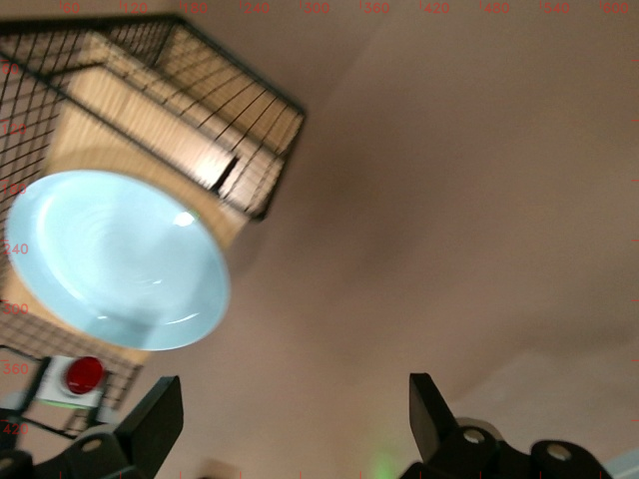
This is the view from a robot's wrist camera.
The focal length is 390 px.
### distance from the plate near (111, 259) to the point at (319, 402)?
Around 47.8 centimetres

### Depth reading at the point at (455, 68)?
Around 38.6 centimetres

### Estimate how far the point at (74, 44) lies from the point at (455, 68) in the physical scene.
Around 32.9 centimetres

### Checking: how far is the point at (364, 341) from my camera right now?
Around 59.7 centimetres

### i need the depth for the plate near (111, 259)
Around 34.1 centimetres

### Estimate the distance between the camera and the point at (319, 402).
Around 68.8 centimetres

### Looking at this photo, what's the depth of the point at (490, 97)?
Around 39.8 centimetres

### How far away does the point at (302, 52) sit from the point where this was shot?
Around 38.8 centimetres

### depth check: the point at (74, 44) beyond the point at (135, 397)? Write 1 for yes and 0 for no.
0

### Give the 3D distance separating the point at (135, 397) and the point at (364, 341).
Around 46.0 centimetres

